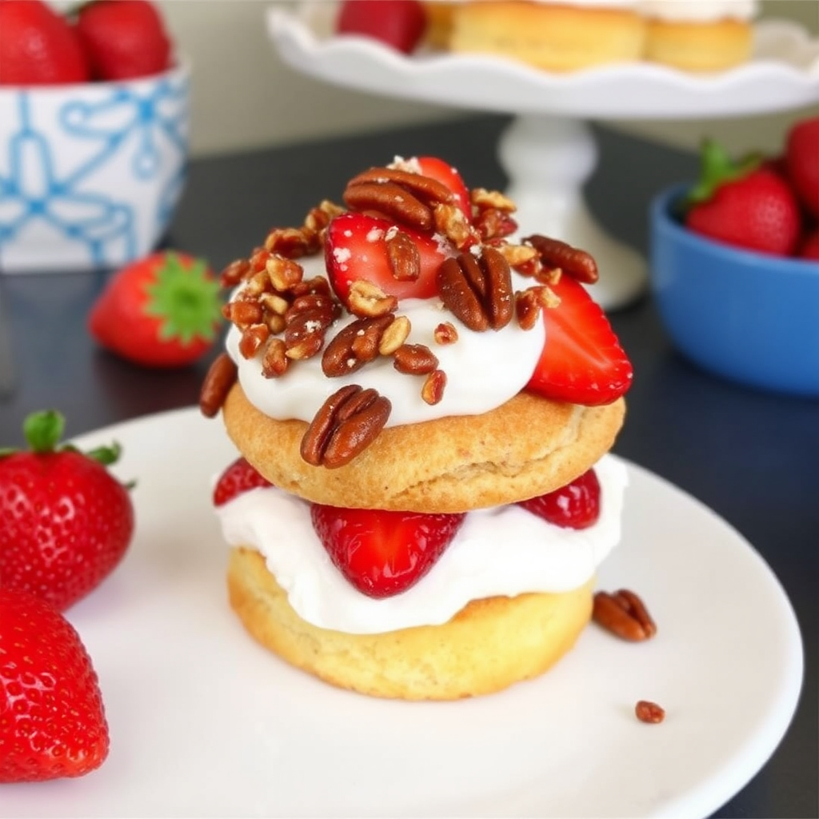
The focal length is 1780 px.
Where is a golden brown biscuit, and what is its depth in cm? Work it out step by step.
Position in the image: (438, 455)
Edge pixels: (251, 462), (609, 449)
Size in the image = sqrt((609 - 251)**2 + (462 - 449)**2) = 358 px
True size ~ 6.7 cm
Distance from the camera = focal length * true size / size in the image = 1780 * 6.7 / 358 = 33.3 cm
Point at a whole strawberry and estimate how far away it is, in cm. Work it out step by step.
Position in the image: (159, 310)
Edge pixels: (90, 330), (217, 293)
Size in the image = sqrt((217 - 90)**2 + (330 - 293)**2) = 132 px
True size ~ 3.7 cm
Distance from the camera = focal length * true size / size in the image = 1780 * 3.7 / 132 = 49.9 cm
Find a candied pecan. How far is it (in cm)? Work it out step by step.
Position in the image: (406, 182)
Edge pixels: (353, 176), (453, 194)
Size in the image = sqrt((453 - 353)**2 + (194 - 176)**2) = 102 px
True size ~ 2.0 cm
Distance from the camera = focal length * true size / size in the image = 1780 * 2.0 / 102 = 34.9 cm
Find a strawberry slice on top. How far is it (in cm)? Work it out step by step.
Position in the image: (382, 545)
Edge pixels: (318, 538), (445, 548)
Size in the image = sqrt((445 - 318)**2 + (548 - 538)**2) = 127 px
True size ~ 2.4 cm
Distance from the camera = focal length * true size / size in the image = 1780 * 2.4 / 127 = 33.6 cm
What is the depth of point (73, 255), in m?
0.57
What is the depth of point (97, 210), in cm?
55.7
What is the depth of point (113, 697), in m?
0.34
